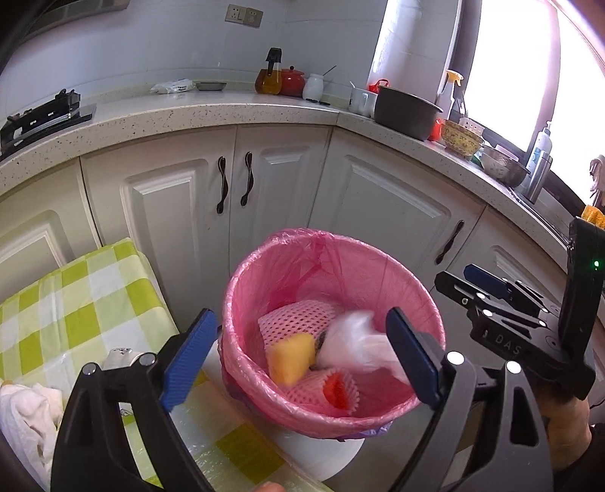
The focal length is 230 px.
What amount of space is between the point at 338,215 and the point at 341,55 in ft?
2.055

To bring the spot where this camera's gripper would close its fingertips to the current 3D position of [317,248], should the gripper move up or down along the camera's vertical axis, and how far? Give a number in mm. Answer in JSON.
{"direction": "up", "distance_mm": 36}

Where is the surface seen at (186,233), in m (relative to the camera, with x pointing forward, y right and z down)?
(0.448, -0.242, -0.033)

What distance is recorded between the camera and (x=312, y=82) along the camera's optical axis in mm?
684

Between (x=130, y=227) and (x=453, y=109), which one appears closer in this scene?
(x=130, y=227)

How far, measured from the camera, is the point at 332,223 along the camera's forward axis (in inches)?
28.31

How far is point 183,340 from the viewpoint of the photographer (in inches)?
3.28

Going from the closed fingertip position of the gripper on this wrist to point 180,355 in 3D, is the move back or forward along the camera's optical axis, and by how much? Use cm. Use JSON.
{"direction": "back", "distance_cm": 5.5}

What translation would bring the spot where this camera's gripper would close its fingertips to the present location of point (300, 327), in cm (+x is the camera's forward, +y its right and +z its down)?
(18.2, -0.1, 7.4)

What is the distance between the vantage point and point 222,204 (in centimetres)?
46.9

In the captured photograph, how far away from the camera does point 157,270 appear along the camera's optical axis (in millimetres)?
433

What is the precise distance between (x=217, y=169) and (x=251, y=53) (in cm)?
77.3

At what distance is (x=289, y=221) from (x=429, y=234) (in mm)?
406

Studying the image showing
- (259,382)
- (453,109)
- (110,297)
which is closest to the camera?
(259,382)

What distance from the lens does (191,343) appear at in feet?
0.282

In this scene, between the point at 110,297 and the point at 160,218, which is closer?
the point at 110,297

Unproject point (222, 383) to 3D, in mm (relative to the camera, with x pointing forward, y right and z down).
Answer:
(216, -87, 148)

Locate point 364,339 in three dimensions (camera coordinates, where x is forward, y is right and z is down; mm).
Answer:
(247, 72, 103)

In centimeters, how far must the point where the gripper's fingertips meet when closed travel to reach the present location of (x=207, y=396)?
15.3

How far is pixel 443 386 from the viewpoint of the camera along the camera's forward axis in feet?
0.203

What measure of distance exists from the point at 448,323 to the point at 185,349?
2.199 feet

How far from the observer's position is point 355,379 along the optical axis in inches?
9.77

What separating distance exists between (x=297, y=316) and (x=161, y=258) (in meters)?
0.316

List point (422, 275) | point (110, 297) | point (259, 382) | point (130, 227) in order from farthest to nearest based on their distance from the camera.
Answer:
point (422, 275) → point (130, 227) → point (110, 297) → point (259, 382)

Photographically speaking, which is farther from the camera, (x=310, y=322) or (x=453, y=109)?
(x=453, y=109)

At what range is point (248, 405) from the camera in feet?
0.643

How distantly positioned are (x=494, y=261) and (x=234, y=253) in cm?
65.5
